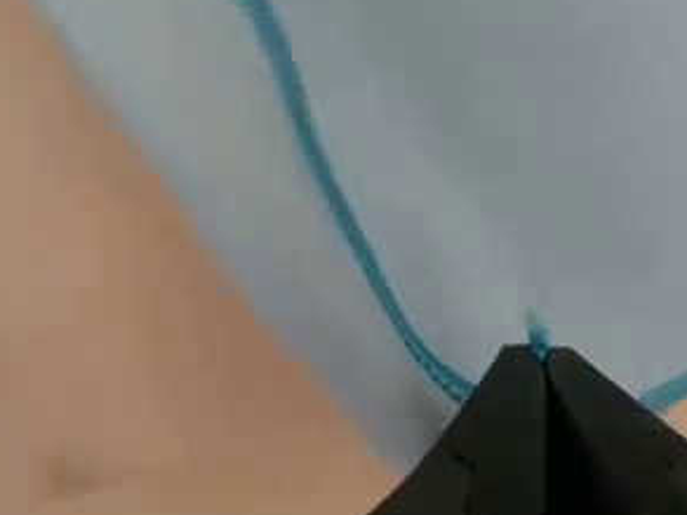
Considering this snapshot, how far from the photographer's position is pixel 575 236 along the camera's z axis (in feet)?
0.726

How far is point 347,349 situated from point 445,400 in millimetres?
33

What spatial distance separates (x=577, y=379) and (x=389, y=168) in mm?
145

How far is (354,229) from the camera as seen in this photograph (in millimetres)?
227

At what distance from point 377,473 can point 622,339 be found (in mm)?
84

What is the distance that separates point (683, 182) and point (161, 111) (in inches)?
6.17

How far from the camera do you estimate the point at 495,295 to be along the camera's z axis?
0.223 meters

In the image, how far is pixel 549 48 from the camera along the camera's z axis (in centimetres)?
22.1

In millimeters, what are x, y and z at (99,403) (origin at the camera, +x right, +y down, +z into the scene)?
(-68, 42, 233)

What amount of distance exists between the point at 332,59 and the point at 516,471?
18.0cm

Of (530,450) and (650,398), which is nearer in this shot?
(530,450)

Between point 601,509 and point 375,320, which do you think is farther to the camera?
point 375,320

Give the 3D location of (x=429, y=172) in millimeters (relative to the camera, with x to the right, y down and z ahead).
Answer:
(26, -25, 224)

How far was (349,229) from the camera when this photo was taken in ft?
0.744

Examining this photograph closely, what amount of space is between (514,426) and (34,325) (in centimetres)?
19.1

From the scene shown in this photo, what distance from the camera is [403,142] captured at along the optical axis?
0.738 feet

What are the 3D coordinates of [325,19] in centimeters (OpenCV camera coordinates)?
(-0.4, -7.0, 22.7)

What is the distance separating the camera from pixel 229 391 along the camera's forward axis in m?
0.230

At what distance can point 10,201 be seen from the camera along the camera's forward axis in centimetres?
23.6

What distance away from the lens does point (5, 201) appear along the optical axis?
23.6 centimetres

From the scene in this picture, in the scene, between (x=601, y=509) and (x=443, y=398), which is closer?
(x=601, y=509)
